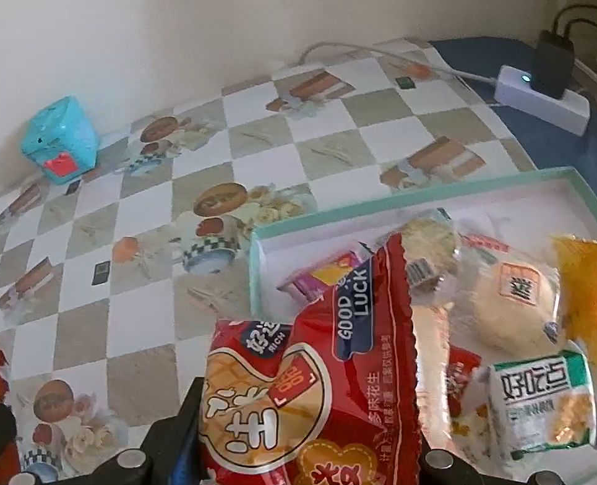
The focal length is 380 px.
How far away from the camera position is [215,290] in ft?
0.98

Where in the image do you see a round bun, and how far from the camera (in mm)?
(511, 306), 200 mm

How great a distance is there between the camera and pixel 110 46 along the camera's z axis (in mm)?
394

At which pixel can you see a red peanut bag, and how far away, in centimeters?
[316, 402], 8.2 centimeters

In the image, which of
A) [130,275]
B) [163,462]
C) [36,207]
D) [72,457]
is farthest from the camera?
[36,207]

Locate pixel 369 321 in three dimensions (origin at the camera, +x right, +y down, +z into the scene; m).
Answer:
(0.017, 0.018, 0.087)

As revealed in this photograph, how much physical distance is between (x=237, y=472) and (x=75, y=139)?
1.496 ft

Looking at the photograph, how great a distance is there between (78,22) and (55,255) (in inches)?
11.38

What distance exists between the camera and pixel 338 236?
0.30 meters

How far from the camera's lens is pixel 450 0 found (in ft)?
1.44

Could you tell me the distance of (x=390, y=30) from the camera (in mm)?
467

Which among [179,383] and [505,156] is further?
[505,156]

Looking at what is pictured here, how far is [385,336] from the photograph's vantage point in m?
0.08

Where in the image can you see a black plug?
(553,64)

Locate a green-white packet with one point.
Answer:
[542, 402]

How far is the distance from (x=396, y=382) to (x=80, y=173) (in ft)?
1.62

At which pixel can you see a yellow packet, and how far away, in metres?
(588, 303), 0.196 metres

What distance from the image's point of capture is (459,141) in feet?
1.14

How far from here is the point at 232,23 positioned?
1.377 feet

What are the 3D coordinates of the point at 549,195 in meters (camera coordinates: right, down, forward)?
(0.228, -0.049, 0.292)

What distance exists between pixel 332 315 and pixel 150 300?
253mm

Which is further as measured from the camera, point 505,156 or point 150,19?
point 150,19
